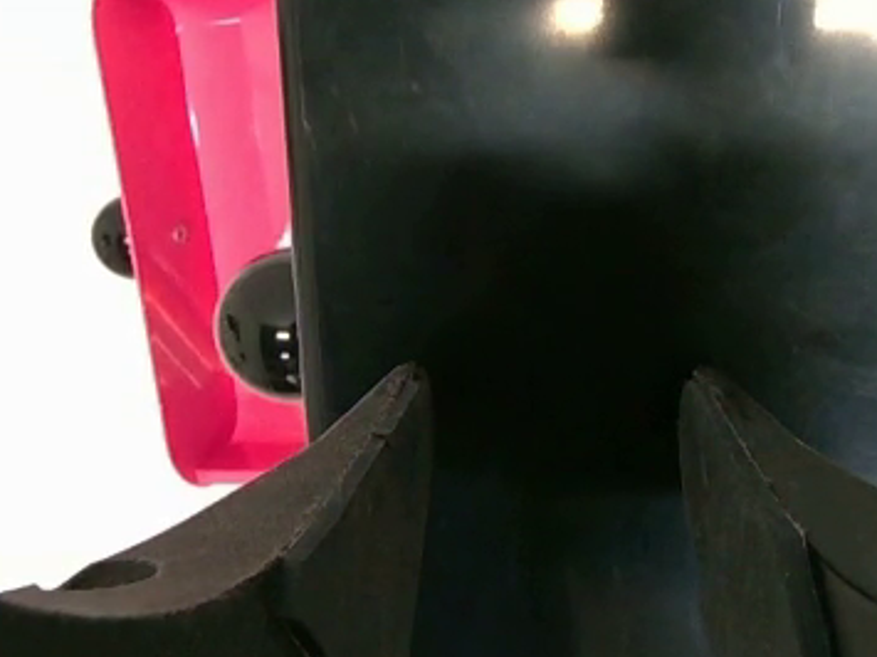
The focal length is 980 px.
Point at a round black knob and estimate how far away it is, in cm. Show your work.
Pixel: (255, 314)
Edge pixels: (252, 262), (261, 390)
Span in pixels = √((261 − 252)² + (390 − 262)²) = 128 px
Physical span ≈ 2.5 cm
Distance from the camera = focal length × physical span ÷ span in pixels = 980 × 2.5 ÷ 128 = 19.1 cm
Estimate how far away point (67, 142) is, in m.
0.347
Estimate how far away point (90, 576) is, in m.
0.074
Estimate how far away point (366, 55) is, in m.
0.144
